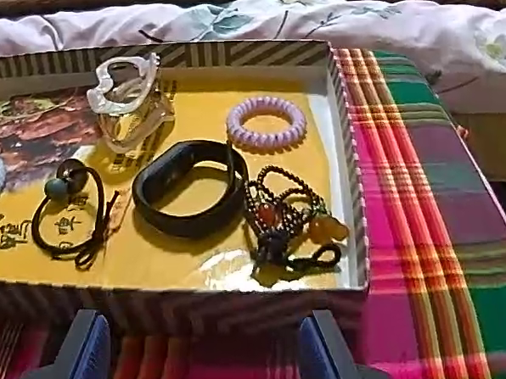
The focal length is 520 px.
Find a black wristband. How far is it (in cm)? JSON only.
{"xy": [172, 166], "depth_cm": 28.5}
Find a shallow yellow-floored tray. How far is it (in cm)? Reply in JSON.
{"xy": [26, 105], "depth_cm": 39.4}
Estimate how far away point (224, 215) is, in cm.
26.3
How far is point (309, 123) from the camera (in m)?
0.34
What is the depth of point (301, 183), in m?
0.28
